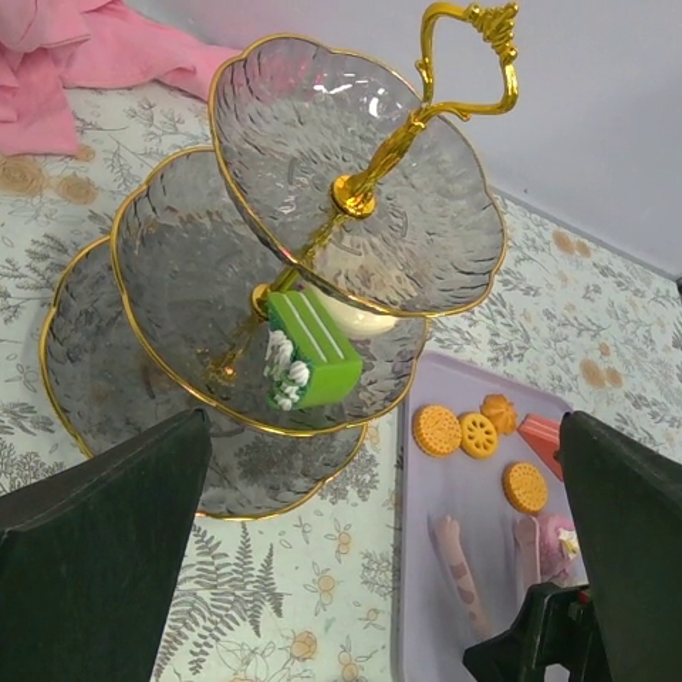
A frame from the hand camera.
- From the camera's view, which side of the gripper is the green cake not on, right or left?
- Right
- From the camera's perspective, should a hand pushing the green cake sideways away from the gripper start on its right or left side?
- Right
